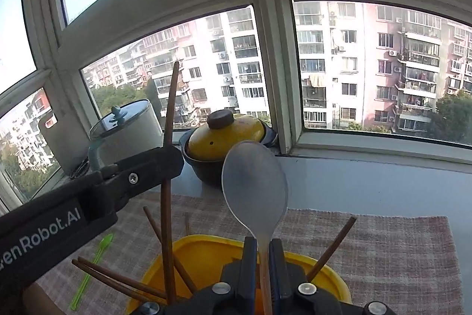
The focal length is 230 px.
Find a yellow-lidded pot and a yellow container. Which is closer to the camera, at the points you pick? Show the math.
Yellow-lidded pot: at (227, 140), depth ≈ 37.6 cm
Yellow container: at (197, 252), depth ≈ 17.8 cm
Compare the depths: 17.8 < 37.6
Closer to the camera: yellow container
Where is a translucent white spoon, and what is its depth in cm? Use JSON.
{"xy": [256, 185], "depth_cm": 12.0}
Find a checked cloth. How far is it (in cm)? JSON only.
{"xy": [386, 244], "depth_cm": 28.0}
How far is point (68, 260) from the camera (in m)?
0.330
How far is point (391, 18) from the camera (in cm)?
27.6
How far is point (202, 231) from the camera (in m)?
0.354
